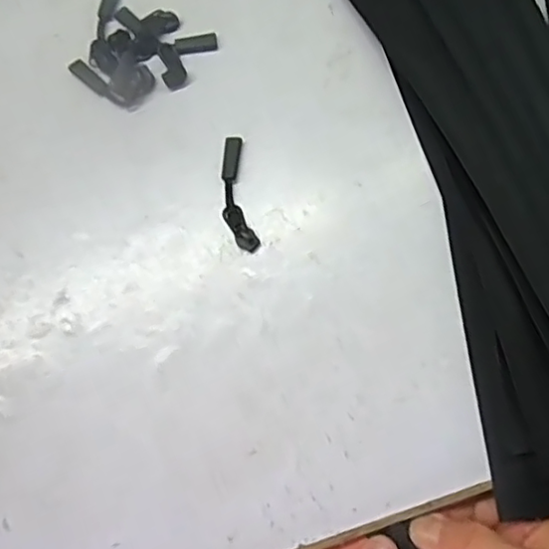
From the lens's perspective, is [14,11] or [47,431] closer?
[47,431]

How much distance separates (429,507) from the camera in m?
0.307

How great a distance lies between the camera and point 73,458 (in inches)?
12.59

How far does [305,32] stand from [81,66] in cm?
12.9

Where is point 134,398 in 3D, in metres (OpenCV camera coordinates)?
(-0.071, 0.063, 0.322)

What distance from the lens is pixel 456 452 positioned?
1.018 ft

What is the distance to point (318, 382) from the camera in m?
0.320

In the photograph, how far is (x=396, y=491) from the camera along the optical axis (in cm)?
30.7

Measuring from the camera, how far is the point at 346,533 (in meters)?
0.305

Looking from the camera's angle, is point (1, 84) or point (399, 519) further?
point (1, 84)

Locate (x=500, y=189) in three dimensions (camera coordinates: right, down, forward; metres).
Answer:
(0.117, -0.044, 0.319)

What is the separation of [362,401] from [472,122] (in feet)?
0.516

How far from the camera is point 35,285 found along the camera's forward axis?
1.089ft

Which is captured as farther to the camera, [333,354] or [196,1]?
[196,1]

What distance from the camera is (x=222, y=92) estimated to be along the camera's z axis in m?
0.347

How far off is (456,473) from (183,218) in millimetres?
190

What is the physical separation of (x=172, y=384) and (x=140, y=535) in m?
0.073

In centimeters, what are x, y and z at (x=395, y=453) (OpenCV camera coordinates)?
(6.0, 8.8, 31.1)

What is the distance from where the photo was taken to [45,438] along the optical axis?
1.055ft

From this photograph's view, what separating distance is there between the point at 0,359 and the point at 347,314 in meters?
0.180

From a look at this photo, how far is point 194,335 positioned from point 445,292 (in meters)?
0.132
